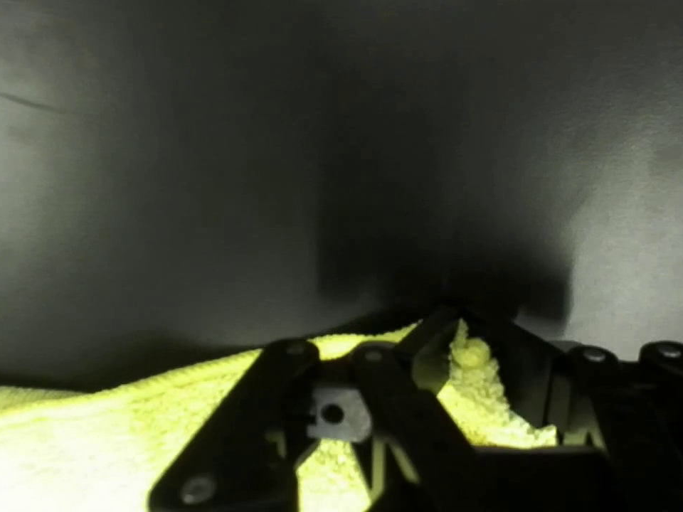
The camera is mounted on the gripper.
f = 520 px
Is point (x=88, y=125) less than 20 centimetres from the camera? Answer: Yes.
Distance of point (x=477, y=97) from the lens, in cm? Answer: I'd say 14.6 centimetres.
Okay, point (x=380, y=364) versus point (x=417, y=197): which one's closer to the camera? Answer: Point (x=380, y=364) is closer to the camera.
Based on this photo, what's the distance between point (x=417, y=197) and point (x=380, y=364), in cm? Answer: The distance is about 5.7 centimetres.
